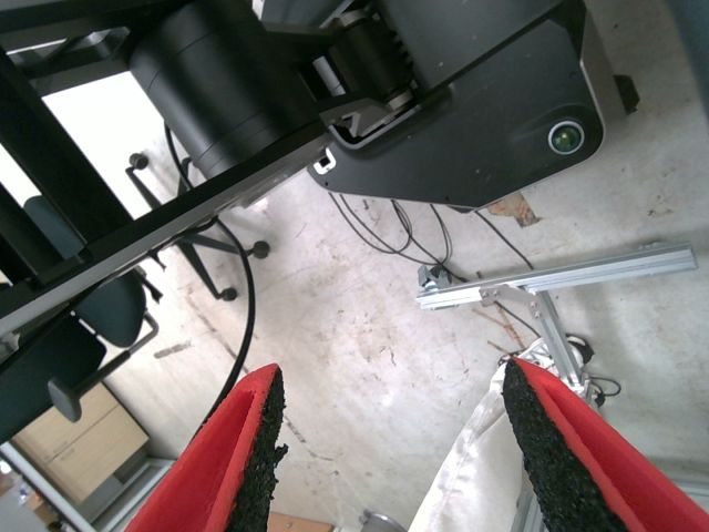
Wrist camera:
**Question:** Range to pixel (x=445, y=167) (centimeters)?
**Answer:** 77.7

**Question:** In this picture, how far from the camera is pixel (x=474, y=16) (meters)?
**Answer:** 0.663

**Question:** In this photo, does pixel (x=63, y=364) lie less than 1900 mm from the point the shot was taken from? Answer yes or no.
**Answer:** yes

